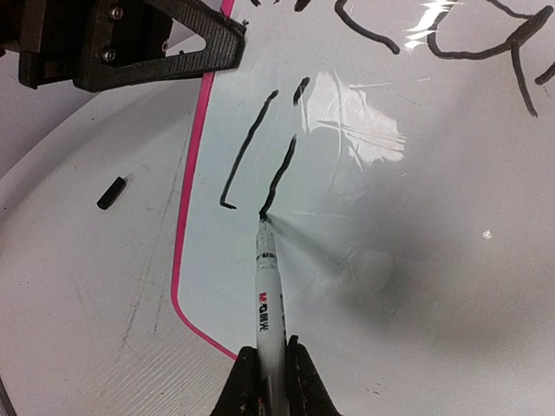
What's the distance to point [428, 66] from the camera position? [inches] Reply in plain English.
The distance between the lens and point [428, 66] is 3.4 in.
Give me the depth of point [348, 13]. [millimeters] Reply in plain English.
The camera sees point [348, 13] at a depth of 92 mm.
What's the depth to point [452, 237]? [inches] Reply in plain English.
From the viewpoint of this photo, point [452, 237] is 4.0 in away.
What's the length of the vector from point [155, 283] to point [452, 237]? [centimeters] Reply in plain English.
A straight line from point [155, 283] to point [452, 237] would be 24.6 cm long.
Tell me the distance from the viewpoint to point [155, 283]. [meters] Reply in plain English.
Looking through the camera, point [155, 283] is about 0.259 m away.
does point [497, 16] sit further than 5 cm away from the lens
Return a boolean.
true
